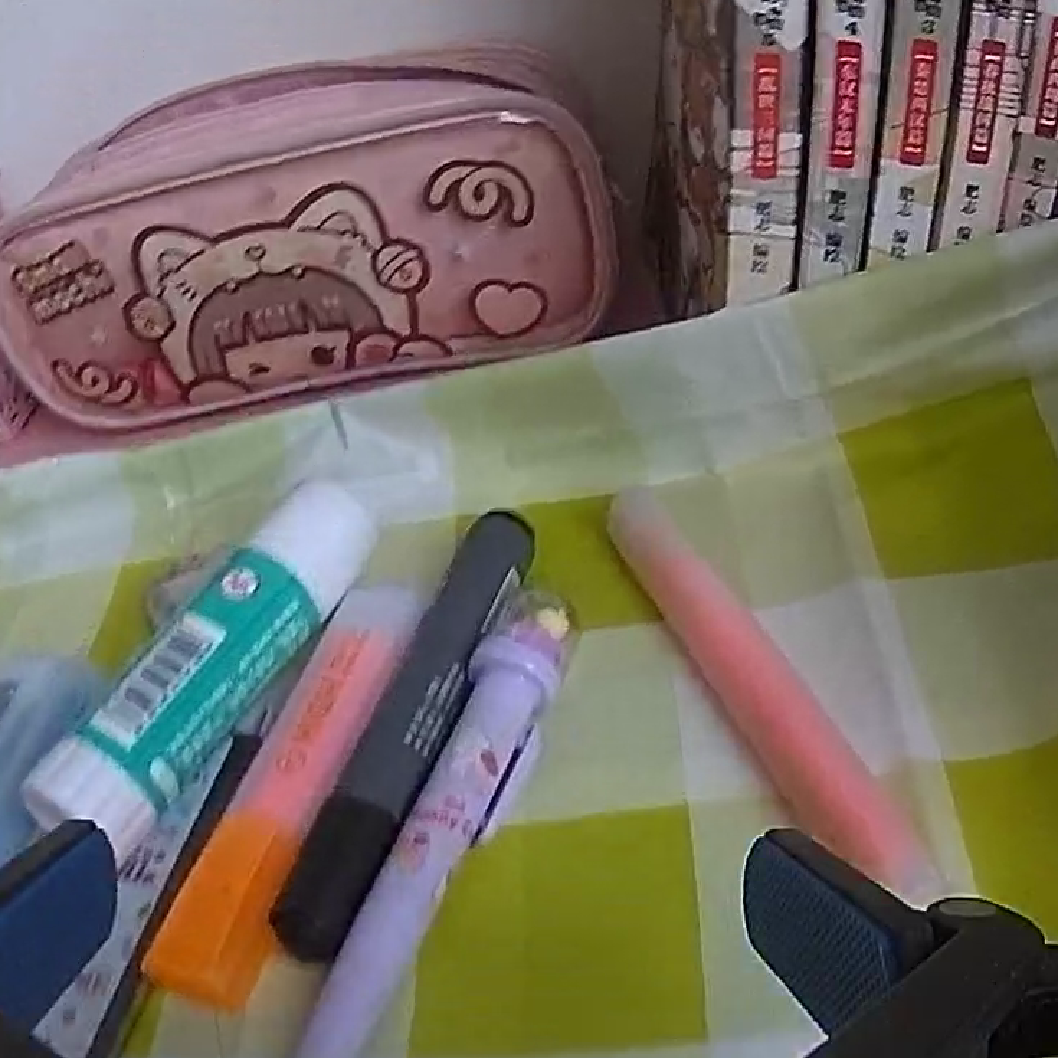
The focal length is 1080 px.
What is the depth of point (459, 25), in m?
0.358
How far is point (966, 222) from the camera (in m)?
0.224
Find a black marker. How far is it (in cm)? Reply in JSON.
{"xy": [408, 731], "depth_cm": 22.9}
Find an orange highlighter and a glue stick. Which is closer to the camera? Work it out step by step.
Orange highlighter: at (216, 939), depth: about 20.2 cm
Glue stick: at (200, 672), depth: about 23.6 cm
Comparison: 20.2 < 23.6
Answer: orange highlighter
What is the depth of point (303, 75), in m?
0.354
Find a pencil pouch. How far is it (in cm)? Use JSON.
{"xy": [304, 231], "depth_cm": 32.8}
